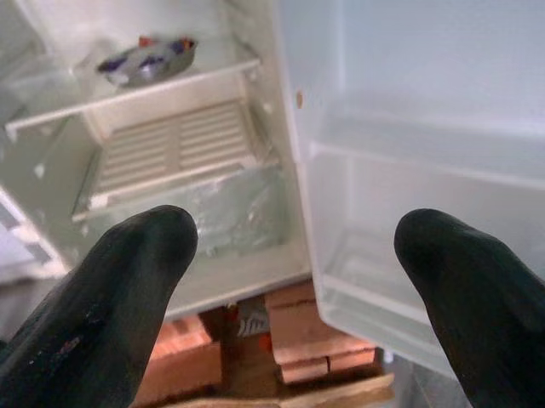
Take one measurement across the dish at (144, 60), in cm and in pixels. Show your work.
Actual size ≈ 14.4 cm
Edge pixels: (104, 74), (198, 43)
Size in pixels = √((198 - 104)² + (74 - 43)²) = 99 px
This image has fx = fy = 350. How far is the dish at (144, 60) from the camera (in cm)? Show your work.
Distance from the camera = focal length · actual size / size in pixels = 350 · 14.4 / 99 = 50.9 cm
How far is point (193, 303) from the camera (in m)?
0.693
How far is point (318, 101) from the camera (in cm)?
35.3
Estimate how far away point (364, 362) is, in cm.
71.4
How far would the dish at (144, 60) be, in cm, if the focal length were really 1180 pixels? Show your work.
Distance from the camera = focal length · actual size / size in pixels = 1180 · 14.4 / 99 = 171.6 cm
